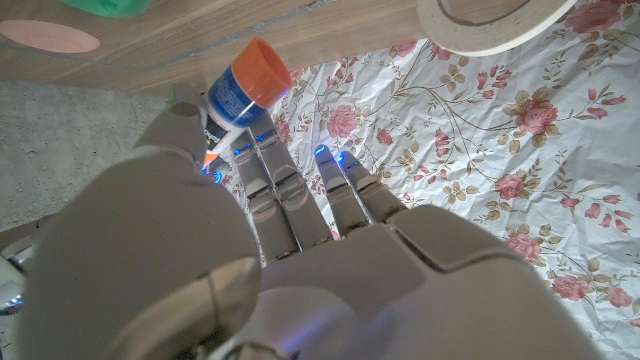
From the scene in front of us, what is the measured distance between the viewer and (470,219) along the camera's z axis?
49.8 centimetres

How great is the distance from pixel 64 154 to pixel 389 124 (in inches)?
31.16

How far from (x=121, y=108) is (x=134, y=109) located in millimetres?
34

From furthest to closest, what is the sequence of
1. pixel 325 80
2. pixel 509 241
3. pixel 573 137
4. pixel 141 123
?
pixel 141 123 > pixel 325 80 > pixel 509 241 > pixel 573 137

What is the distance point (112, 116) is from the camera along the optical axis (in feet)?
2.066

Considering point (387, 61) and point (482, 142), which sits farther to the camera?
point (387, 61)

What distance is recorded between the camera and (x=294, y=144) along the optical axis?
26.50 inches

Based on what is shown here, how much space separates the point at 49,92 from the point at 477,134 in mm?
962

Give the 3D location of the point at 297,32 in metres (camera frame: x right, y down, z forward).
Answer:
(-0.030, -0.242, 0.386)

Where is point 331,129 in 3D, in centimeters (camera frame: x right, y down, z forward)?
(4.5, -13.9, 61.1)

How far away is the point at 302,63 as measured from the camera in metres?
0.559

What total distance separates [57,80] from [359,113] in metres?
0.703

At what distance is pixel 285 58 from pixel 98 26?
31.1 cm

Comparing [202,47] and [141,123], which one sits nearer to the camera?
[202,47]

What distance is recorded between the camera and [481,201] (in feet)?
1.578

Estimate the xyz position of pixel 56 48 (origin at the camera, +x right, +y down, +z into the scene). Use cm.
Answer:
(-38.8, -18.8, 33.7)

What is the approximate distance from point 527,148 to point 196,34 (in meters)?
0.616

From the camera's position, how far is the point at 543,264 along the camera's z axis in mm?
442

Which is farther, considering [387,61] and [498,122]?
[387,61]

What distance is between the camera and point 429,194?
1.727 ft

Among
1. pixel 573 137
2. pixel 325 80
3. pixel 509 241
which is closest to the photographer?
pixel 573 137

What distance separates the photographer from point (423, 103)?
0.497 metres

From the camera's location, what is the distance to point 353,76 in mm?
557
